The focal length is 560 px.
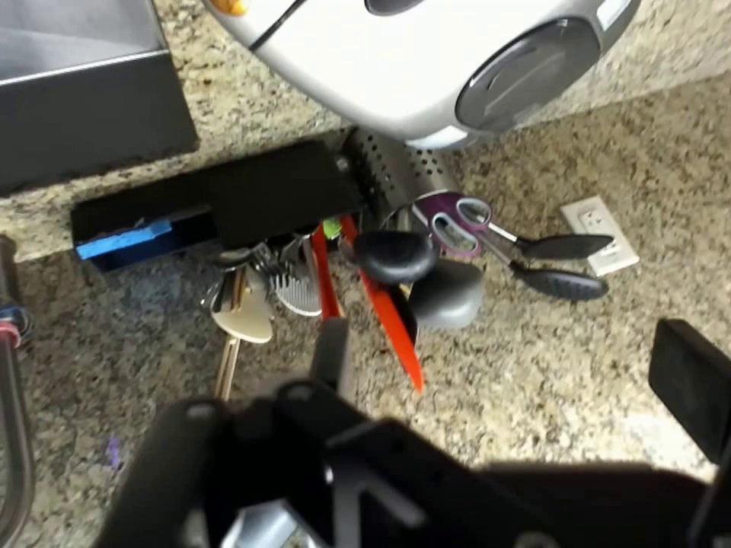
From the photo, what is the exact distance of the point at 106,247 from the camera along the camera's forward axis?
0.645 m

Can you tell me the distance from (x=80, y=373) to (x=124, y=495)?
625 mm

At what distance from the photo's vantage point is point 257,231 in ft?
2.065

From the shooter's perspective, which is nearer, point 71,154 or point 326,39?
point 326,39

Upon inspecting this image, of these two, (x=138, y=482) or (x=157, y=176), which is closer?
(x=138, y=482)

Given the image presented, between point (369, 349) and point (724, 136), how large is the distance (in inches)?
26.65

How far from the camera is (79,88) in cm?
59.7

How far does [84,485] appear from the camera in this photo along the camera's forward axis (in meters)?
0.594

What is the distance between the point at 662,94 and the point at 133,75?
79.1 cm

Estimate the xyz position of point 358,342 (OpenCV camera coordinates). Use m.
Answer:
(-0.008, 0.082, 0.675)

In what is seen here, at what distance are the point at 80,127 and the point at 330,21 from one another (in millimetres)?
411

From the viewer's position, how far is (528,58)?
35.8 cm

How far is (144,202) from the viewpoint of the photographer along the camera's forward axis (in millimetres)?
660

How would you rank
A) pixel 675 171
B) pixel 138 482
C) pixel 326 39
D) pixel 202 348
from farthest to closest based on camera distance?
1. pixel 675 171
2. pixel 202 348
3. pixel 326 39
4. pixel 138 482

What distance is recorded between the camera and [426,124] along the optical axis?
39.2 cm

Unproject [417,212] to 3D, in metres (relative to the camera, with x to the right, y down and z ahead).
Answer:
(0.062, -0.072, 0.654)

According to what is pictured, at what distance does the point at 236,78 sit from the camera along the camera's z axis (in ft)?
1.941

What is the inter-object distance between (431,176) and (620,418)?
0.370 m

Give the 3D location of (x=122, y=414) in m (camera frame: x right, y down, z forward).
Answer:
(-0.264, 0.154, 0.626)

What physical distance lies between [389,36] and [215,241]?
460 millimetres

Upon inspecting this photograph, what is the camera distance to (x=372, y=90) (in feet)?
1.161

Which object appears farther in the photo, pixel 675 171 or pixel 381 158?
pixel 675 171

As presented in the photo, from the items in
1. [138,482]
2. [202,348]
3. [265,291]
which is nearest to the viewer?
[138,482]
